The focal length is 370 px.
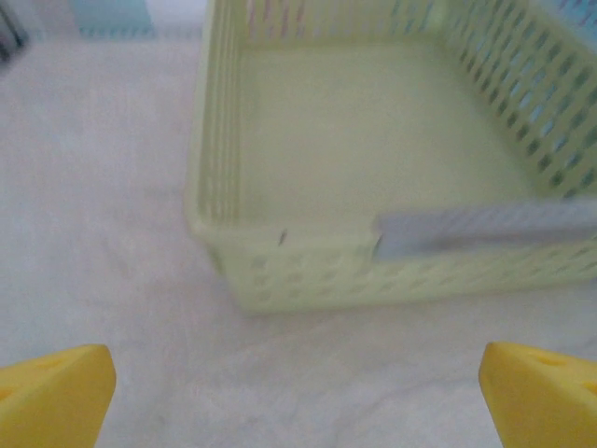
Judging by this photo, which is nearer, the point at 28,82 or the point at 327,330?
the point at 327,330

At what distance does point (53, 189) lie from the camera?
0.821 ft

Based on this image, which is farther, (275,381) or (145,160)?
(145,160)

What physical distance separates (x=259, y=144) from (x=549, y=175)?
19.0 centimetres

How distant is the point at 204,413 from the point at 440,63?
34.0 centimetres

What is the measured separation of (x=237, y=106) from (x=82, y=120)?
13.2cm

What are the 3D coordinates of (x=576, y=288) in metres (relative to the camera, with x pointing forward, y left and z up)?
(0.197, -0.154, -0.035)

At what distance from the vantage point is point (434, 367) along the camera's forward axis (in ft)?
0.567

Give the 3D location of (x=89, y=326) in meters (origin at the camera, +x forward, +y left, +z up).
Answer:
(0.188, 0.106, -0.052)

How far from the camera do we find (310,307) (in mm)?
183

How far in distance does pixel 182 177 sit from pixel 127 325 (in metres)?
0.108

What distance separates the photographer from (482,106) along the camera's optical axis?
286 mm

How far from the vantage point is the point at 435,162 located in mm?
257

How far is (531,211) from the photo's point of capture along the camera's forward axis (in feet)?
0.405

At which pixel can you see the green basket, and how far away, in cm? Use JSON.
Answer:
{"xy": [298, 271], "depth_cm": 14.5}

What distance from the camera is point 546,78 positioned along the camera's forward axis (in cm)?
22.2

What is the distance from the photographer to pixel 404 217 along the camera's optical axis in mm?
123

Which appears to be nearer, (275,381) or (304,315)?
(275,381)
